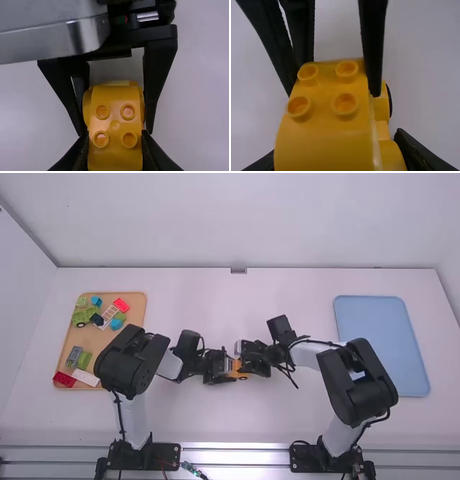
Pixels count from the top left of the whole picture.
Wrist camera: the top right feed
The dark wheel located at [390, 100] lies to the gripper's right.
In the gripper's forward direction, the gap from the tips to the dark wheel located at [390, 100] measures 1.3 cm.
